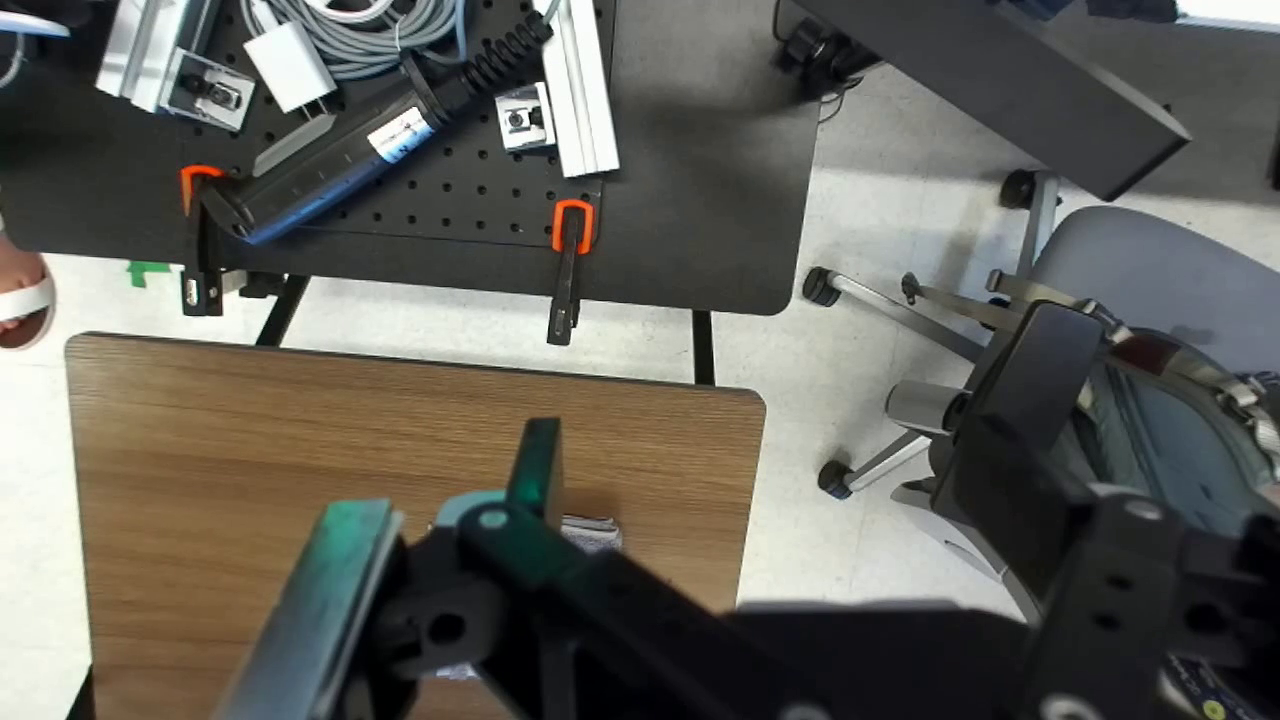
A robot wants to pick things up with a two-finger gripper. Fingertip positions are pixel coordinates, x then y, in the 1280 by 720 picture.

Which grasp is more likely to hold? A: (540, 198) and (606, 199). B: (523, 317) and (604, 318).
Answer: B

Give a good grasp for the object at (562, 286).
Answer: [[547, 265], [589, 270]]

